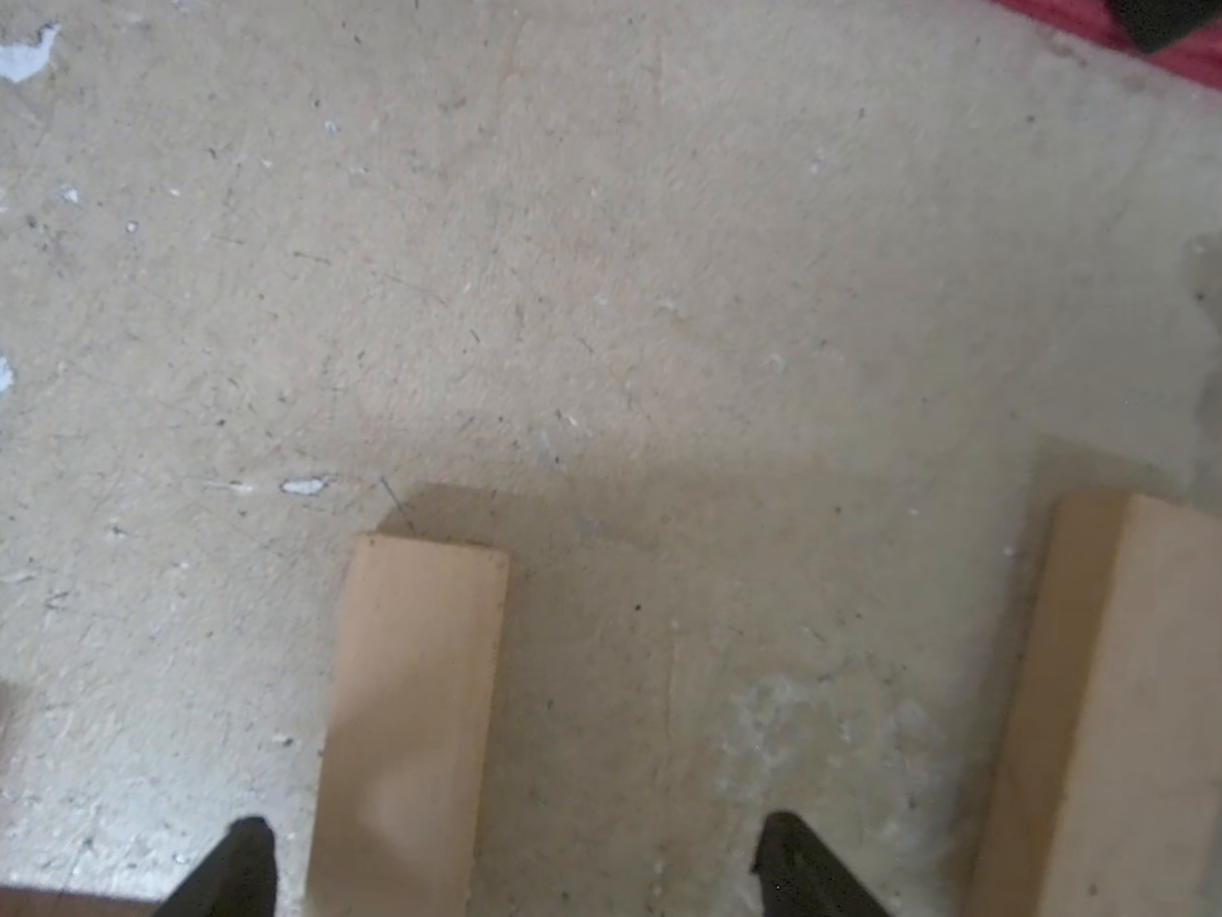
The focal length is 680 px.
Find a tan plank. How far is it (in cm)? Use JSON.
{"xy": [425, 595], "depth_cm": 10.5}
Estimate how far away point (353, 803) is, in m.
0.102
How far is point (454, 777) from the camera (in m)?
0.103
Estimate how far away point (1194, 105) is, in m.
0.125
